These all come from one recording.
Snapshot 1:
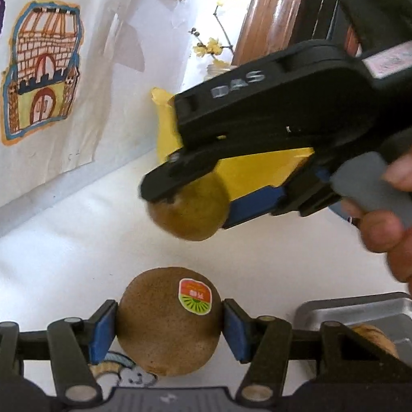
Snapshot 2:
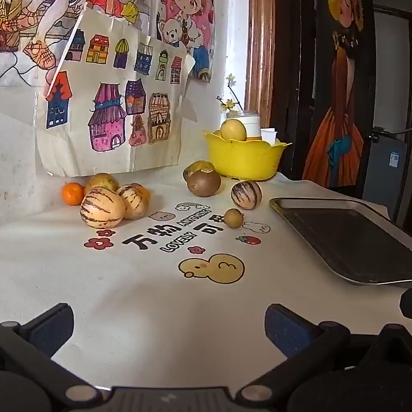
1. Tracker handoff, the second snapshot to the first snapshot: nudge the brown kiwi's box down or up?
down
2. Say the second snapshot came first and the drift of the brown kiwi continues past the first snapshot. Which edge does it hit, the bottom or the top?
the bottom
